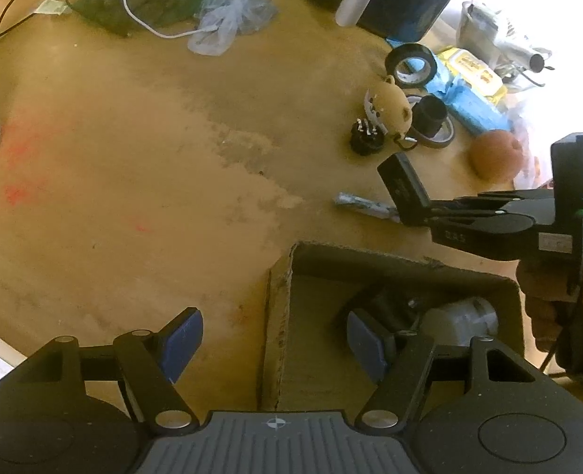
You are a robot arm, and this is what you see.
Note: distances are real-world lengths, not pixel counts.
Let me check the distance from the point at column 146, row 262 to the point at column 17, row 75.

Roughly 28.1 cm.

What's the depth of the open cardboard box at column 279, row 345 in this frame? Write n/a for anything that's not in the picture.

About 20.9 cm.

